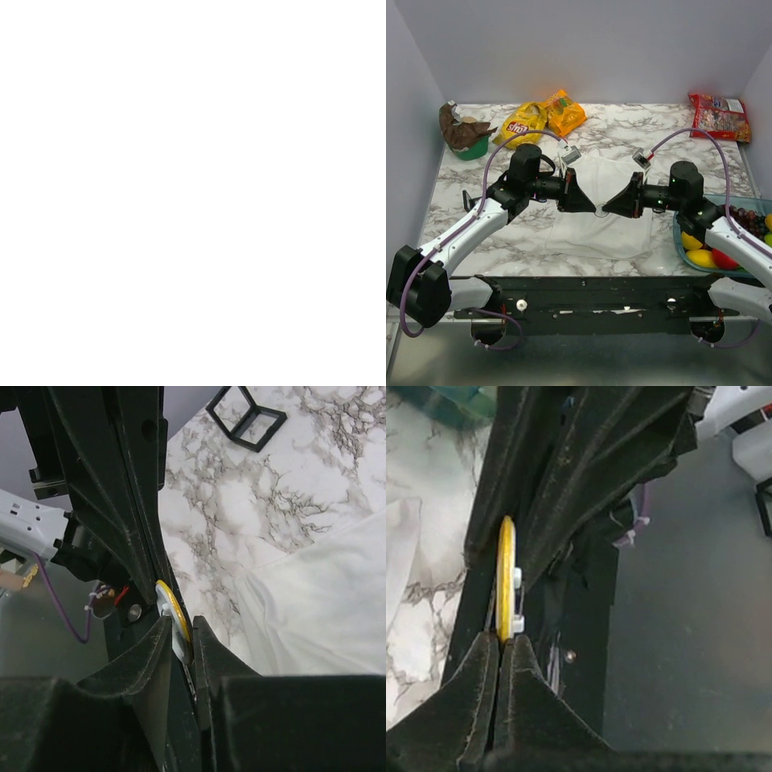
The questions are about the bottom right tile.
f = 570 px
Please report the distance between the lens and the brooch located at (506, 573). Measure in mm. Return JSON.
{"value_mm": 143}
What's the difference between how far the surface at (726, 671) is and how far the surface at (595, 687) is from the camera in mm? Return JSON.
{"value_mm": 166}
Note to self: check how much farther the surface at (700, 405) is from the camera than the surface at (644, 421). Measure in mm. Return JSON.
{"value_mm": 26}
